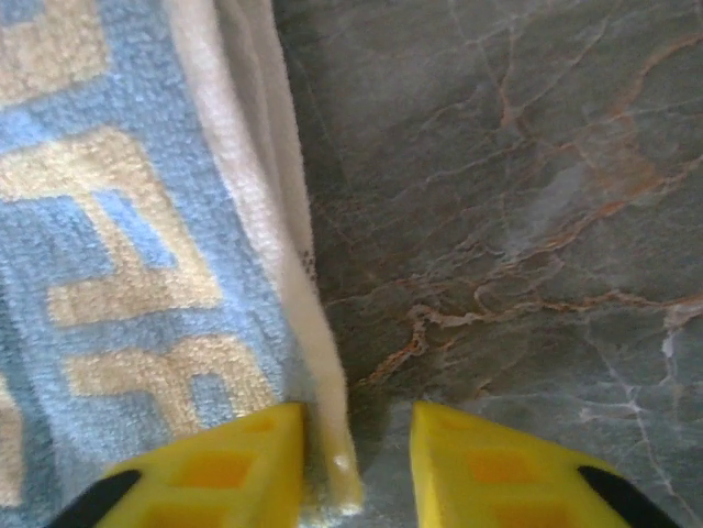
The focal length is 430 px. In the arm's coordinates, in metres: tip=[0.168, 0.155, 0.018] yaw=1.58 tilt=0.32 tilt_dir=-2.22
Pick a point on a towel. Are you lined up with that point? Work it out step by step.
Towel: pixel (162, 316)
Going straight down, the gripper lands at: (357, 422)
Gap right in the image ≈ -0.045 m
Gap up in the image ≈ 0.021 m
Image right, in the arm's axes = (cos(yaw), sin(yaw)) = (cos(1.58), sin(1.58)) = (-0.009, 1.000)
Image up, in the arm's axes = (-sin(yaw), cos(yaw)) = (-1.000, -0.009)
Move = gap right × image right + gap up × image up = -0.045 × (-0.009, 1.000) + 0.021 × (-1.000, -0.009) = (-0.021, -0.045) m
Goal = tip + move = (0.168, 0.155) + (-0.021, -0.045) = (0.147, 0.110) m
Distance to move = √((-0.021)² + (-0.045)²) = 0.050 m
Lined up (within 0.02 m)? 0.050 ≥ 0.02, so no
